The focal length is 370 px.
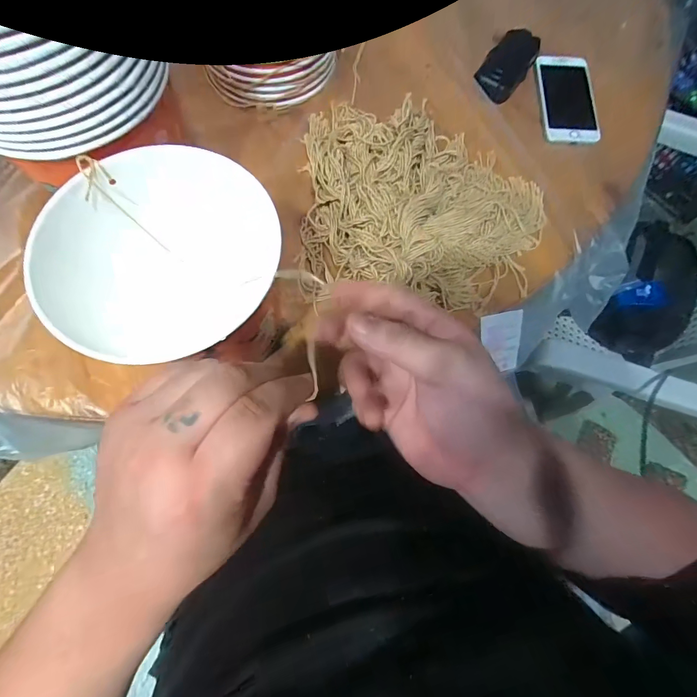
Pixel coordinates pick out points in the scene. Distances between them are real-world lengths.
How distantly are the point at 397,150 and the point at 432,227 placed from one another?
0.103 m

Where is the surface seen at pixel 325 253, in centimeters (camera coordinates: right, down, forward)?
(-2.4, -9.9, 39.2)

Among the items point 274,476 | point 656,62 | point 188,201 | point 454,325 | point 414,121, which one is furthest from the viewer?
point 656,62

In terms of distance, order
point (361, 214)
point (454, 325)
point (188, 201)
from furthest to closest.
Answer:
point (361, 214) > point (188, 201) > point (454, 325)

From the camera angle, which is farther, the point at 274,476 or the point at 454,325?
the point at 454,325

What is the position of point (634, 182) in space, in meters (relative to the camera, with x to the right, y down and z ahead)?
(0.325, -0.189, 0.425)

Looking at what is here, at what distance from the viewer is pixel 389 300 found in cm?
26.0

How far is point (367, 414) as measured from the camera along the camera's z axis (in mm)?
226

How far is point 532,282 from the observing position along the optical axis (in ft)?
1.337

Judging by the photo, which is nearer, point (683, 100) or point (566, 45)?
point (566, 45)

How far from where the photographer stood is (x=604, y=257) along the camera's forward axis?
408mm

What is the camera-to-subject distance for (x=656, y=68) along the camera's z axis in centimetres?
47.1

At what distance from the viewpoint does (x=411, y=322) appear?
0.252 metres

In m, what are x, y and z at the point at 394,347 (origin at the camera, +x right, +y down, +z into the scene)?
(0.026, 0.000, 0.210)

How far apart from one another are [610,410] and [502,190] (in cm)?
97.8

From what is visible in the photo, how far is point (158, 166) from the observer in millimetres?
268

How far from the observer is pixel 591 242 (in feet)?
1.301

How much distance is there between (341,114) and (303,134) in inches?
1.94

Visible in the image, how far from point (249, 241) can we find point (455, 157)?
296 mm

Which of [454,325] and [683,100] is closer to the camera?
[454,325]

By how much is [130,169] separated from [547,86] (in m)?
0.485

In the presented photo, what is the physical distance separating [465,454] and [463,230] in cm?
24.4

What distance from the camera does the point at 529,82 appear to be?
1.536ft
